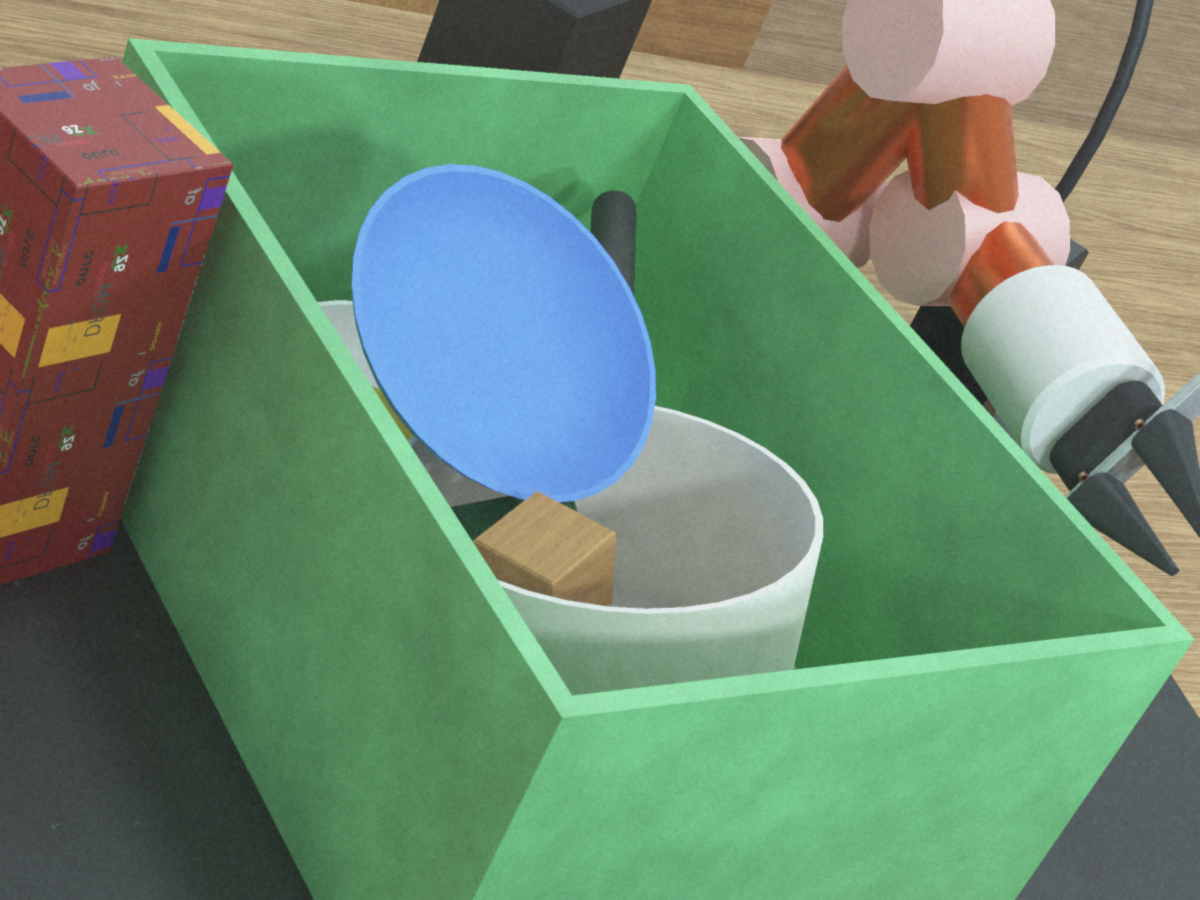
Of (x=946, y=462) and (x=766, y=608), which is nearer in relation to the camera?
(x=766, y=608)

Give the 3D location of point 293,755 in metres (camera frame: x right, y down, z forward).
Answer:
(-0.115, 0.115, 0.835)

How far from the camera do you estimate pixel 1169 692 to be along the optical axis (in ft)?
3.78

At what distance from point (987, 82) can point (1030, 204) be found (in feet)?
0.28

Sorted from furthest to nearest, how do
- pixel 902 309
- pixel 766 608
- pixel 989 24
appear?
1. pixel 902 309
2. pixel 989 24
3. pixel 766 608

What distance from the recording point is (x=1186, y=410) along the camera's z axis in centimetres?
97.4

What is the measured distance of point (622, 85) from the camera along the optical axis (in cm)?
108.0

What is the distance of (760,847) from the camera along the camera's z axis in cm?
80.8

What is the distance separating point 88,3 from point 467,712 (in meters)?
0.73

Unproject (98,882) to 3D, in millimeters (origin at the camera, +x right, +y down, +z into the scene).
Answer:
(-179, 154, 795)

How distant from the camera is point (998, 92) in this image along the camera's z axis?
1044 mm

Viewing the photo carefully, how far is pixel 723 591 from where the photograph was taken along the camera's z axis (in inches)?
37.42

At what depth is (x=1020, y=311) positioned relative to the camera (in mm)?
1021

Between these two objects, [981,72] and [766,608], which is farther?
[981,72]

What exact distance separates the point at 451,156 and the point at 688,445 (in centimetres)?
20.9

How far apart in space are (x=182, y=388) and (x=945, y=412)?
0.32 meters

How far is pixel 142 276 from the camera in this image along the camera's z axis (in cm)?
83.5

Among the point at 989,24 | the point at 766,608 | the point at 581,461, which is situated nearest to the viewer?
the point at 766,608

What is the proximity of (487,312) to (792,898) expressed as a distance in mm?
270

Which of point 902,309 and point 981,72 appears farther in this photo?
point 902,309

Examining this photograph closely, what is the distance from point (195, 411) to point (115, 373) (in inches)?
1.71

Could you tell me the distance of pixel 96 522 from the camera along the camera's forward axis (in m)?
0.92

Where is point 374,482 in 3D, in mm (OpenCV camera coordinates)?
(-79, 11, 780)
